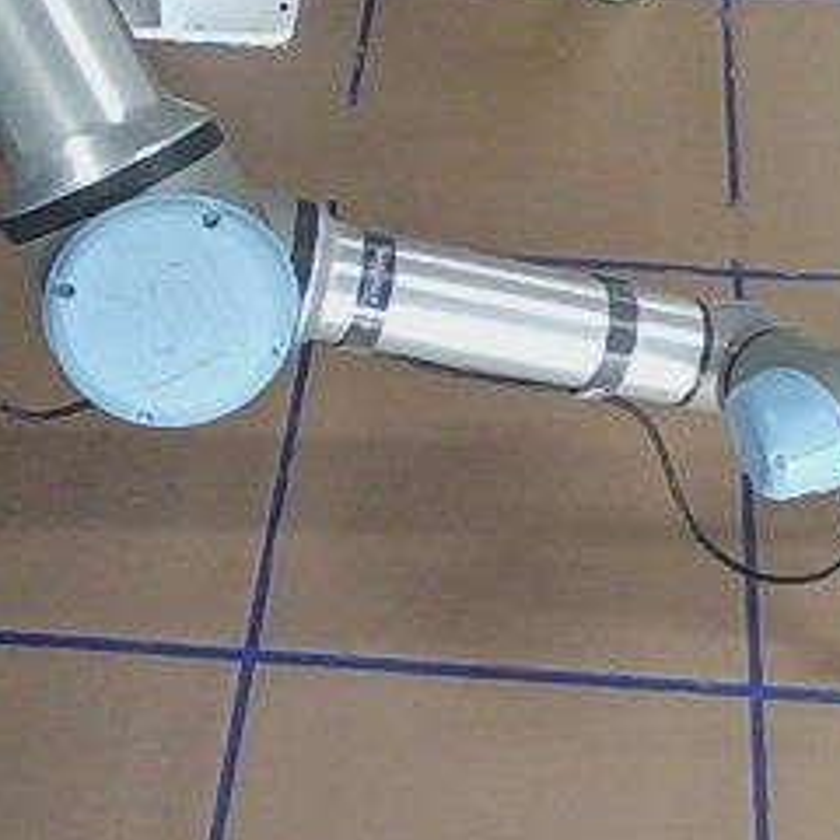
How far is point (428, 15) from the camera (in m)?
1.44
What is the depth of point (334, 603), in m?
1.05
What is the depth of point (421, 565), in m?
1.07
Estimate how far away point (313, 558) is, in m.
1.07
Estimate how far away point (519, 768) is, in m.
0.98
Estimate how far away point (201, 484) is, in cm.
111.5
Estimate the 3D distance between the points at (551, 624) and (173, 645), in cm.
30.2
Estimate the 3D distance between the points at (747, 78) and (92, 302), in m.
0.95
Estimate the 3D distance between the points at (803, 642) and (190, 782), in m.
0.49
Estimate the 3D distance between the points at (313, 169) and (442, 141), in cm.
13.7
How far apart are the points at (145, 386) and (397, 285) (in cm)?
21.4
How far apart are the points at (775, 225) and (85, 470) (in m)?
0.69
